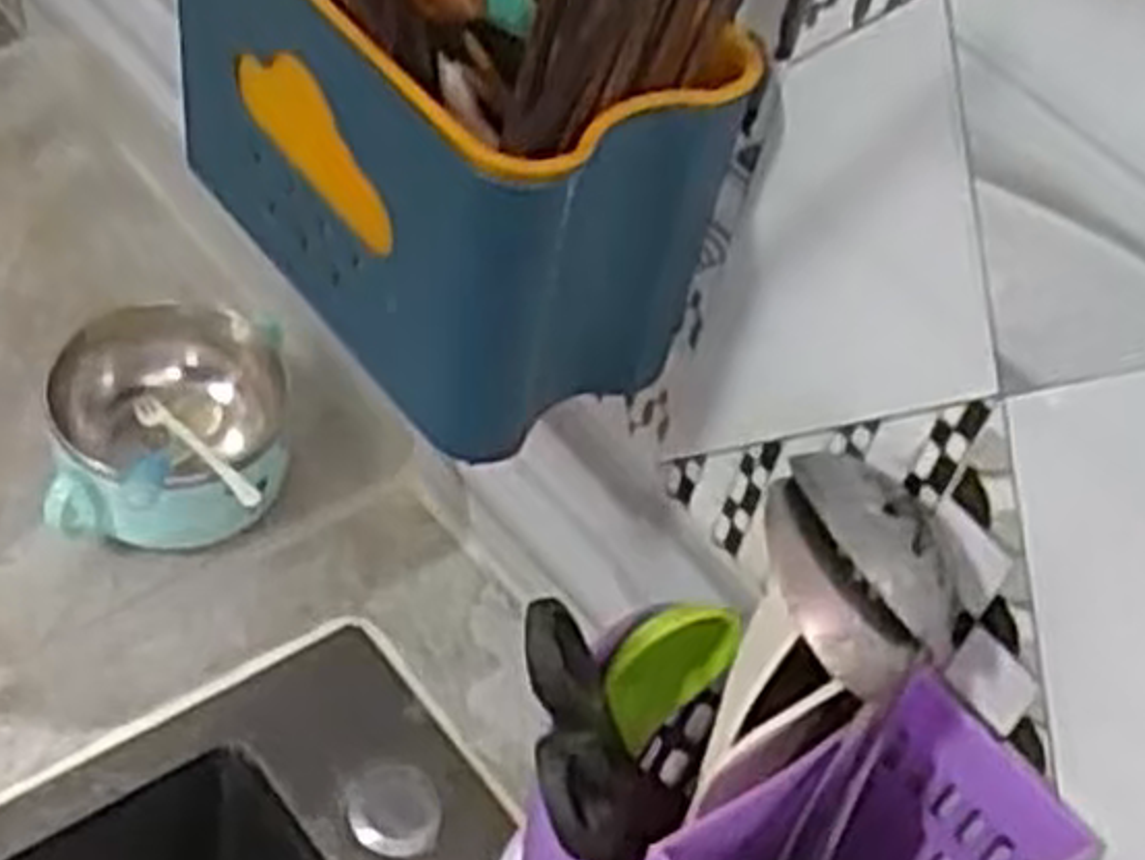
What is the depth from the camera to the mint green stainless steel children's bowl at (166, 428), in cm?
73.3
